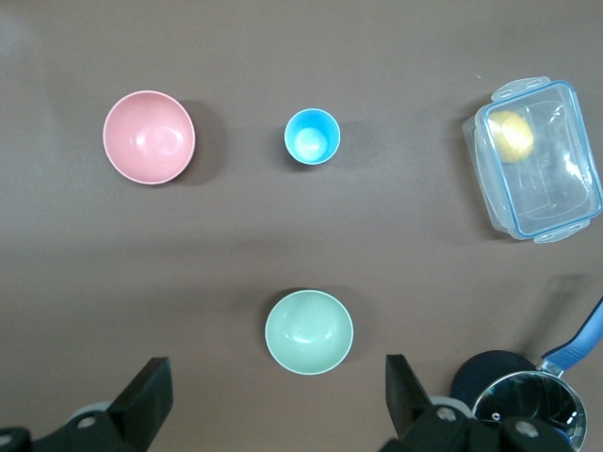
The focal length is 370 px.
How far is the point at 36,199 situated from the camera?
23.24 inches

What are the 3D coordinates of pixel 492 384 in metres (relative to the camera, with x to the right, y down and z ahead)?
(0.266, 0.222, 0.510)

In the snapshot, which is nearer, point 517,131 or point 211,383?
point 517,131

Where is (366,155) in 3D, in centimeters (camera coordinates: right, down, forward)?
(10.0, -11.4, 58.0)

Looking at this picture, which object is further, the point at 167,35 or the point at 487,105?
the point at 167,35

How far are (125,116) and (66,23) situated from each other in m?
0.18

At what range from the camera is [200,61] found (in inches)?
22.36

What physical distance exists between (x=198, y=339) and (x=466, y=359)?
45.3 centimetres

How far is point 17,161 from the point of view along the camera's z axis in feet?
1.92

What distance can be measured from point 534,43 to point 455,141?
0.620 feet

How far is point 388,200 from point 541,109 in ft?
0.82

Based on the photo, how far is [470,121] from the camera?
22.01 inches

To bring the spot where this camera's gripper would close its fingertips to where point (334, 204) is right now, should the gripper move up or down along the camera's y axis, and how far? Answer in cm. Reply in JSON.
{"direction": "up", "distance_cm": 9.6}

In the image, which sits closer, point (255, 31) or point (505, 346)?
point (255, 31)

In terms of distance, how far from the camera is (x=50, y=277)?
1.978 ft

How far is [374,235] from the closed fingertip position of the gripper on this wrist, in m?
0.45

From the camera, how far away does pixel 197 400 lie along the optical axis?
620 mm

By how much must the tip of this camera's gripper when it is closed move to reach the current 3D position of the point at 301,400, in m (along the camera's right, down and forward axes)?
(0.006, 0.237, 0.457)

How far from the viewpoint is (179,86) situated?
0.57 meters

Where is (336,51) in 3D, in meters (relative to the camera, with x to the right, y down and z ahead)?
(0.051, -0.274, 0.564)

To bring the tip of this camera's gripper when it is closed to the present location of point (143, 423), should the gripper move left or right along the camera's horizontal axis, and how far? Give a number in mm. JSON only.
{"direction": "left", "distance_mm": 44}

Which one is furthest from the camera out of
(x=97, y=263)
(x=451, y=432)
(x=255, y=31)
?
(x=97, y=263)

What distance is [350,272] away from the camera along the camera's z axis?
0.60m

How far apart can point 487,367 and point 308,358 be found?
0.28m

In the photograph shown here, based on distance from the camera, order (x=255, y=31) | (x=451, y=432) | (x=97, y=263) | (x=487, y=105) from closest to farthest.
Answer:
1. (x=451, y=432)
2. (x=487, y=105)
3. (x=255, y=31)
4. (x=97, y=263)

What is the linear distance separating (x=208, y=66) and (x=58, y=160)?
287mm

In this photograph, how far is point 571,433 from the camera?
50.2cm
